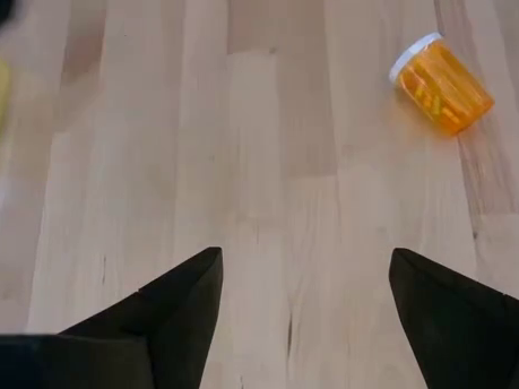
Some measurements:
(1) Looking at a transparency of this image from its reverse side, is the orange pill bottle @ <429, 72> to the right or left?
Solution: Left.
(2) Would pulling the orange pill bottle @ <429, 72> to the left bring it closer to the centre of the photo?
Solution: Yes.
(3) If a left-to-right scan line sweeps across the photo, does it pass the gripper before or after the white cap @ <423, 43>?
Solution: Before.
